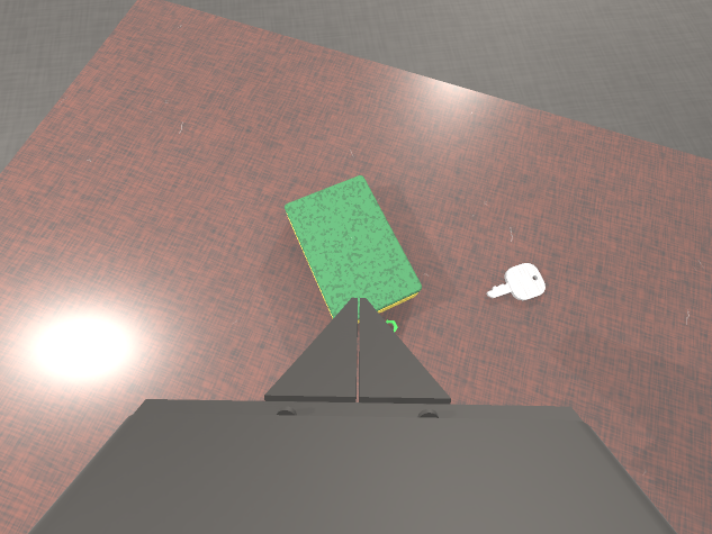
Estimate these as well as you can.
> How far off is the sponge seen at 352,247 from whoever took this picture? No need to be exact.
The sponge seen at 352,247 appears at a camera distance of 24 cm.
> the depth at the spot at pixel 657,296? No need to be exact.
The range from the camera to the spot at pixel 657,296 is 26 cm.
> Tell me the distance from the camera to the key seen at 520,282. No need to be exact.
Measured from the camera, the key seen at 520,282 is 26 cm away.
> camera to the spot at pixel 665,360 longer than camera to the spot at pixel 537,20? Return a boolean.
false
> Along the viewing direction, how far away is the spot at pixel 349,206? No need to be exact.
From where the picture was taken, the spot at pixel 349,206 is about 25 cm away.
> What's the camera's distance to the spot at pixel 111,256? No need to be exact.
In camera coordinates, the spot at pixel 111,256 has a depth of 26 cm.
> So how far away from us is the spot at pixel 486,211 in this picture? No need to be exact.
The spot at pixel 486,211 appears at a camera distance of 28 cm.
